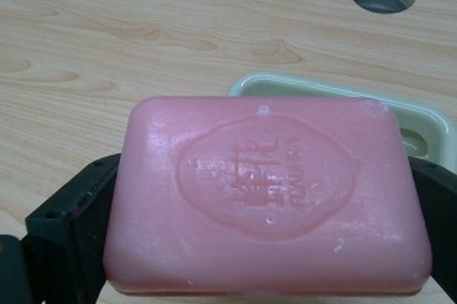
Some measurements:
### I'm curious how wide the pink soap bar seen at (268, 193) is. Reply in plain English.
Close to 47 mm.

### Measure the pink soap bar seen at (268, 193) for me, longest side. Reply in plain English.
Looks like 71 mm.

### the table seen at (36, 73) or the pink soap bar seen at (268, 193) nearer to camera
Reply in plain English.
Going with the pink soap bar.

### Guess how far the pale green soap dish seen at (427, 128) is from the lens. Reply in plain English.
I'd estimate 163 mm.

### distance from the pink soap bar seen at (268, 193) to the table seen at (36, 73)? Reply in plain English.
I'd say 260 mm.

